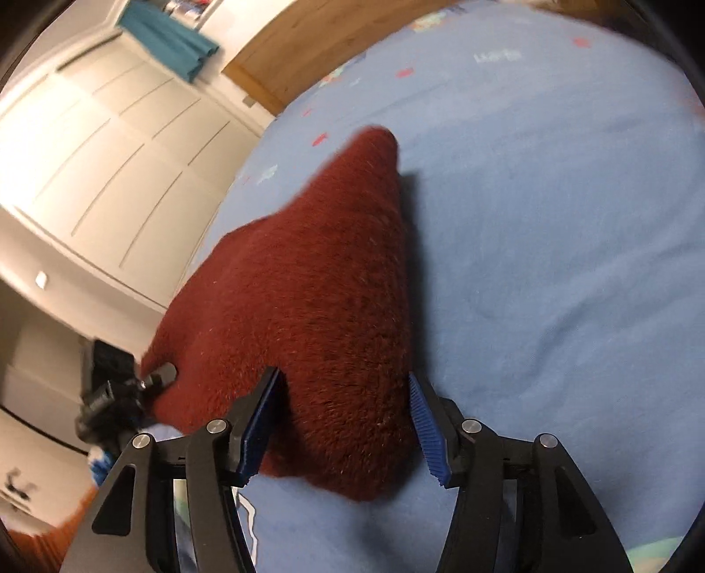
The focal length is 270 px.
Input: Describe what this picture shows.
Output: A dark red fuzzy cloth item is held up by grippers over a bed with a blue patterned sheet, with pale paneled doors and a wooden board in the background.
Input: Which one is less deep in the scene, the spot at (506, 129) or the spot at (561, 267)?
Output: the spot at (561, 267)
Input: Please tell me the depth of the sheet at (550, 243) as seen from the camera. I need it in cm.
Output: roughly 12.7 centimetres
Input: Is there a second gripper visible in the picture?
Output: Yes, another black gripper is visible on the left side.
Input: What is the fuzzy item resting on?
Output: It is resting on a bed covered with a blue patterned sheet.
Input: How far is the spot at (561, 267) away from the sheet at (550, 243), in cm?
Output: roughly 1.8 centimetres
